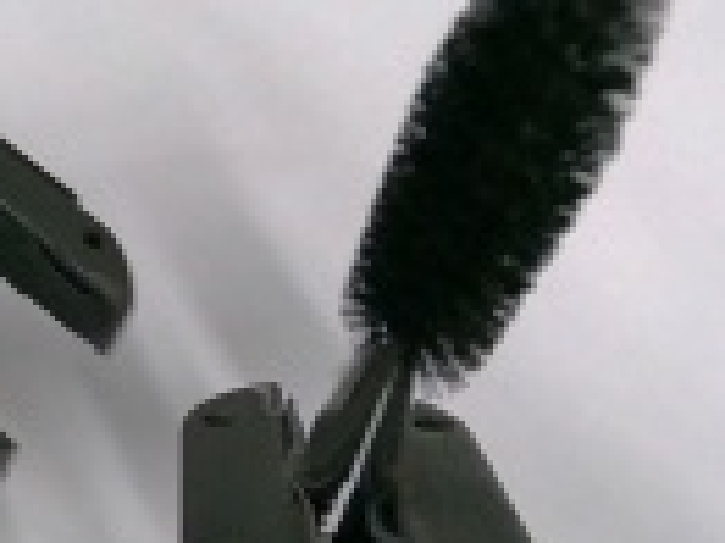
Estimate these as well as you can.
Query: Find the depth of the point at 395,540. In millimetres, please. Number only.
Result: 84
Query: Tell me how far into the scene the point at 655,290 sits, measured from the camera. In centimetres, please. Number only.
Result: 24
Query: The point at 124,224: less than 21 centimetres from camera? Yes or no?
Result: No.
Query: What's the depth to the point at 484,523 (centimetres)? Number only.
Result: 8
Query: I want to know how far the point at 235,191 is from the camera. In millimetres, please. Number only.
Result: 298
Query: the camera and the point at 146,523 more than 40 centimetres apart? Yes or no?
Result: No.
